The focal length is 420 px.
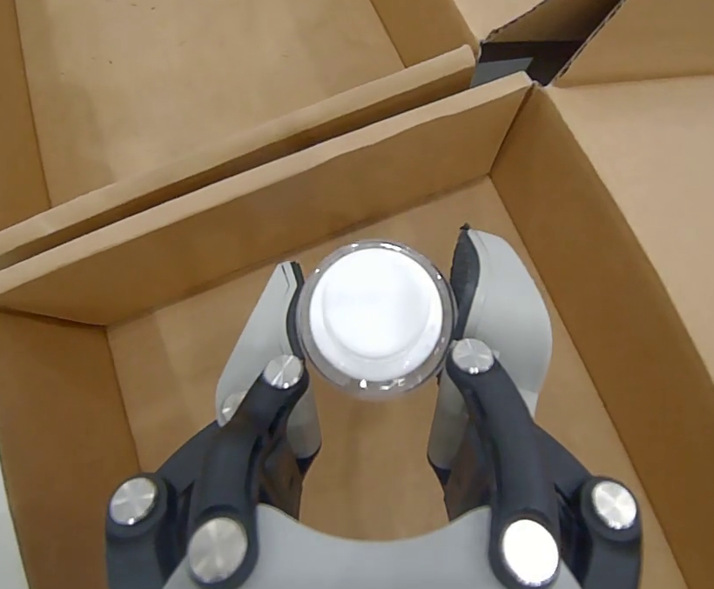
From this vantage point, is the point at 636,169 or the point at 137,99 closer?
the point at 636,169

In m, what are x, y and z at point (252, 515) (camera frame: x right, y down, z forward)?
(-0.016, 0.033, 0.066)

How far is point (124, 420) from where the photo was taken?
0.650 ft

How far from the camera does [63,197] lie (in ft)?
0.733

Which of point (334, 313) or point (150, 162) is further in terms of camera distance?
point (150, 162)

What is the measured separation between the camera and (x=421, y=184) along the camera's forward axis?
185 millimetres

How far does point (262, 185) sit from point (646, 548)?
0.712ft

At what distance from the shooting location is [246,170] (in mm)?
144

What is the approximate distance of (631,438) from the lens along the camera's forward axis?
0.553ft

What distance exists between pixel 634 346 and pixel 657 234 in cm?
4.4

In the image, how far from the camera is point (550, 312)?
0.190m

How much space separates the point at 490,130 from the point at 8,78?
25.6 centimetres

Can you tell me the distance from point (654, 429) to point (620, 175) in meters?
0.100

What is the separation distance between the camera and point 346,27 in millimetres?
223

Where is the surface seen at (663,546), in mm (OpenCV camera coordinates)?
(132, 111, 168)

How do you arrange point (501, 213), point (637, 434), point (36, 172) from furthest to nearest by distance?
point (36, 172)
point (501, 213)
point (637, 434)

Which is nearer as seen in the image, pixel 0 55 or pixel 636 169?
pixel 636 169

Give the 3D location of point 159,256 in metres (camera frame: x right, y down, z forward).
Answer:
(-0.075, -0.015, 0.164)

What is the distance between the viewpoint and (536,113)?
14.6 centimetres

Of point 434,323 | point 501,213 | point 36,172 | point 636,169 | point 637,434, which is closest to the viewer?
point 434,323

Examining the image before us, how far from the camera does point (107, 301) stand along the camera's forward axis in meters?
0.182

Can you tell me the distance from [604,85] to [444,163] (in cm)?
6.9
